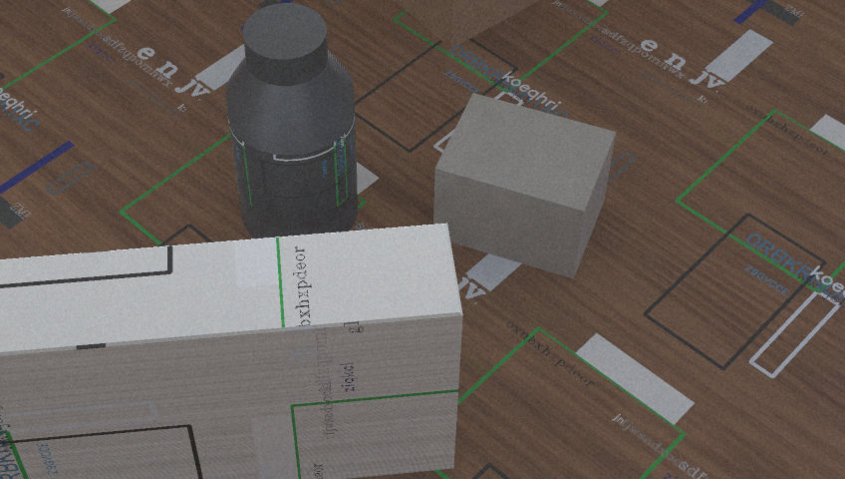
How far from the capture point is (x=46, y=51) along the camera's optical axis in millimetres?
631

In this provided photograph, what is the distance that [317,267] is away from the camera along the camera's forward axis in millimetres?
434

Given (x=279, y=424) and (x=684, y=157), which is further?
(x=684, y=157)

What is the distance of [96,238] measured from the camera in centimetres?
56.1

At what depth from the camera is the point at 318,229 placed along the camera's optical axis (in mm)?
548

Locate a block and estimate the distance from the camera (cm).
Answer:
(522,184), 52.8 cm

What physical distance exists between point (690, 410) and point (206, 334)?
0.633 ft

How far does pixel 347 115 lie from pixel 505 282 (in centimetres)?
9.4

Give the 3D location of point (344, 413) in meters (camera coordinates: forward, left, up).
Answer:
(0.459, 0.026, -0.058)

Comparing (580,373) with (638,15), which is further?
(638,15)

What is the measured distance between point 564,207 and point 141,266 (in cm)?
16.8

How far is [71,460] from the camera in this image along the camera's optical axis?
18.16 inches

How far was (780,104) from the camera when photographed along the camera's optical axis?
615 mm

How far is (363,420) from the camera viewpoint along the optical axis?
0.463 m

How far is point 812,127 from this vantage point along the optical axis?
1.989ft

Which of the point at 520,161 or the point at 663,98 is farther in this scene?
the point at 663,98

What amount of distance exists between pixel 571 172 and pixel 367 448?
0.135 metres

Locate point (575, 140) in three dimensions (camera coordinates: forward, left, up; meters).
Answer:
(0.543, -0.060, 0.039)
